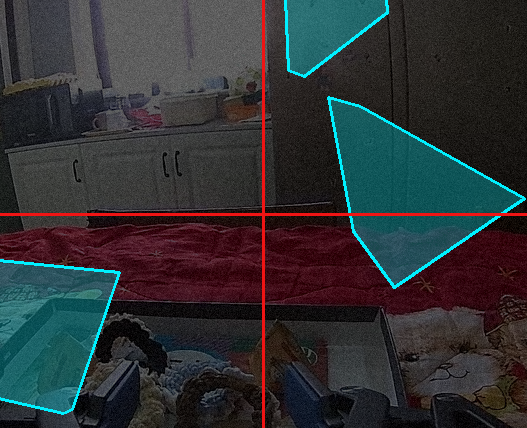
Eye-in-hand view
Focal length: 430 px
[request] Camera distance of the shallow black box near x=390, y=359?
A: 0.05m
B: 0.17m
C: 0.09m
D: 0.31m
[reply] D
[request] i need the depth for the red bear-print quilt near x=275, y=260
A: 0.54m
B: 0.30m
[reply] A
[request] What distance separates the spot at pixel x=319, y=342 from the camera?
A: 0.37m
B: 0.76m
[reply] A
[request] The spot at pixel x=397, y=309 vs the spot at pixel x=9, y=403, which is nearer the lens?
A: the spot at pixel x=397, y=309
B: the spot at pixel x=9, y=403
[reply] B
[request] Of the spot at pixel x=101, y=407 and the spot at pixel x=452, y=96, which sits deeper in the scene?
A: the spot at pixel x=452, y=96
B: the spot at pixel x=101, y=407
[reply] A
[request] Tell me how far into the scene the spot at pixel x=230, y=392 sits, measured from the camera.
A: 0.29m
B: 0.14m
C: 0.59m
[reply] A
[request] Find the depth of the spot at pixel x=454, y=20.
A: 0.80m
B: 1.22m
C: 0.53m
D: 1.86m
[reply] B
